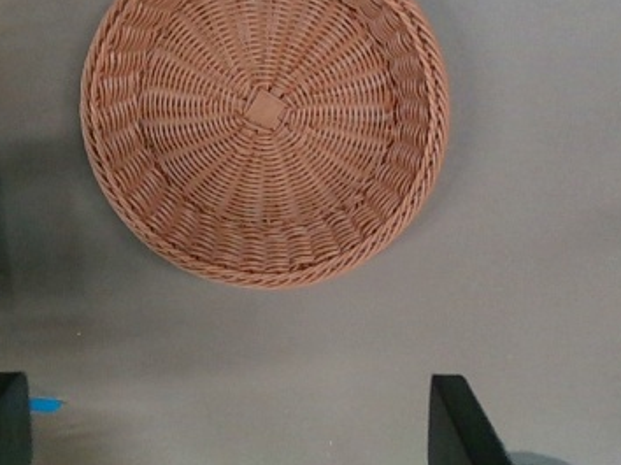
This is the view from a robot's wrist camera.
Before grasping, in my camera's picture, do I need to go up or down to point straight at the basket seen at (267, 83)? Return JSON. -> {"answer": "up"}
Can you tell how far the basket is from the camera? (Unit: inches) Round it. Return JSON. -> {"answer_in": 23}
